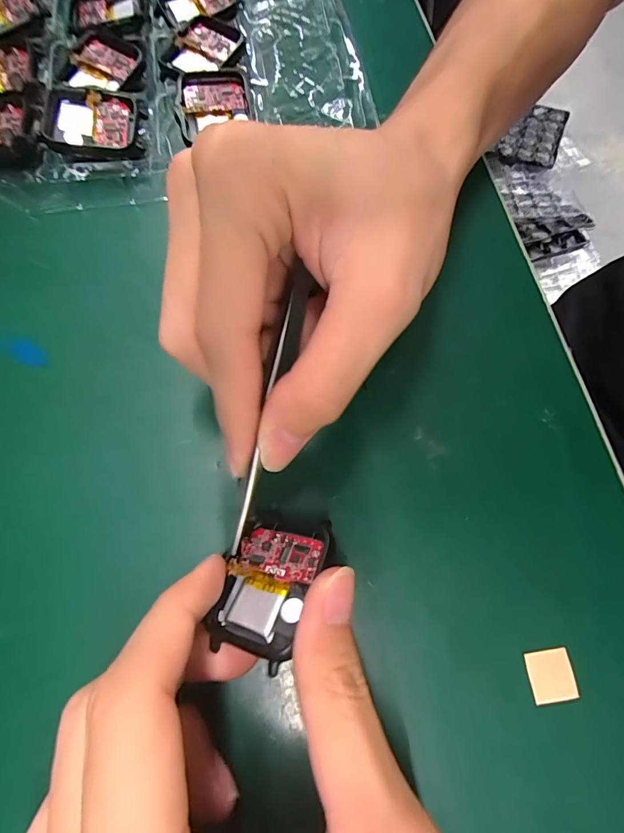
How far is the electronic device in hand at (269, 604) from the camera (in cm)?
14.2
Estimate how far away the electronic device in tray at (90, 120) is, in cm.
21.0
